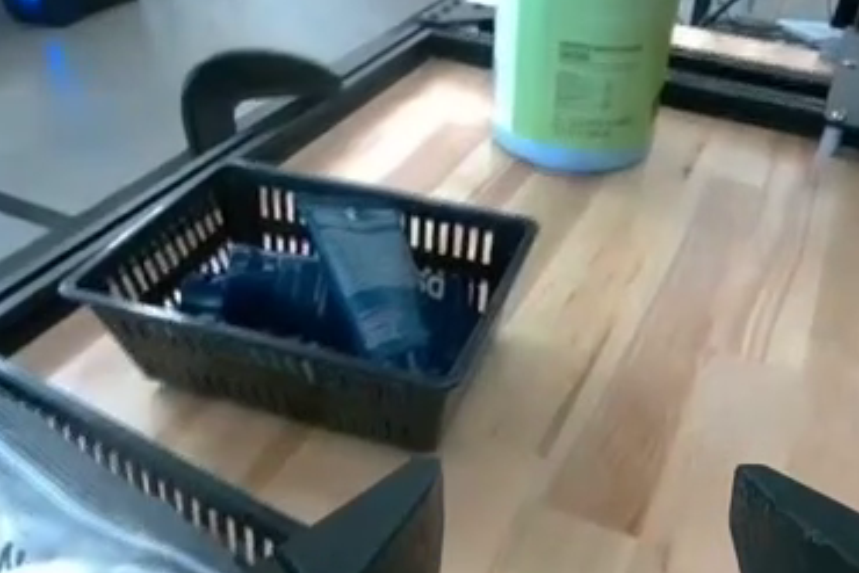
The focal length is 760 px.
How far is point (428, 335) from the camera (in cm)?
29.0
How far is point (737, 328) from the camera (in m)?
0.363
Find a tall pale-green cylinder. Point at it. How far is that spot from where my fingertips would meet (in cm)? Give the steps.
Where the fingertips would meet: at (590, 510), depth ≈ 11.0 cm
Tall pale-green cylinder: at (586, 12), depth ≈ 40.2 cm
Forward = object depth - fingertip depth = 40.2 - 11.0 = 29.2 cm
Right of the fingertips ≈ 2.5 cm
Down from the fingertips ≈ -21.6 cm
Straight-line distance = sqrt(forward^2 + right^2 + down^2) = sqrt(29.2^2 + 2.5^2 + (-21.6)^2) = 36.4 cm
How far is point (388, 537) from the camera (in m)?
0.079
